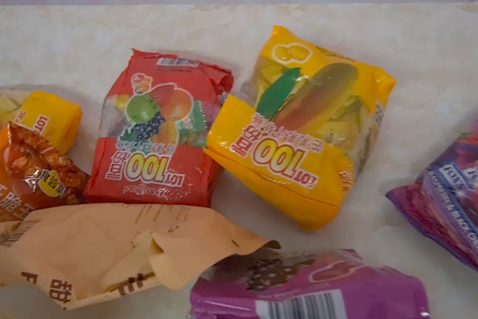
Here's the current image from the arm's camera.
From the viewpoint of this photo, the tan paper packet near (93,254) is 29.2cm away.
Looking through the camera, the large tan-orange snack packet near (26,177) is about 34.8cm away.
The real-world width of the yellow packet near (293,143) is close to 11.7cm.
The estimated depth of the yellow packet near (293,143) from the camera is 32.4cm.
